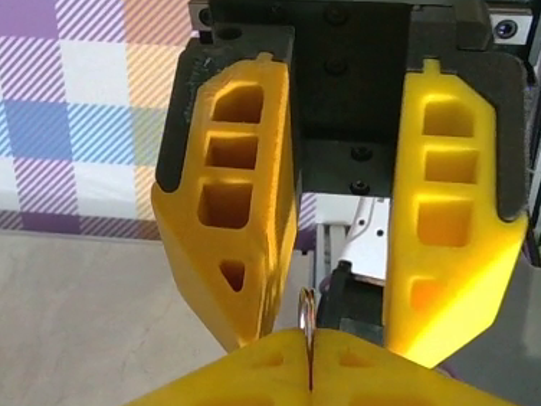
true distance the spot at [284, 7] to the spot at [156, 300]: 578 mm
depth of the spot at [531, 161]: 736 mm
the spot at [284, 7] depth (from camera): 142 mm
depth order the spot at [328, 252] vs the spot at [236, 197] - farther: the spot at [328, 252]
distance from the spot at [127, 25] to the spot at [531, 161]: 563 mm
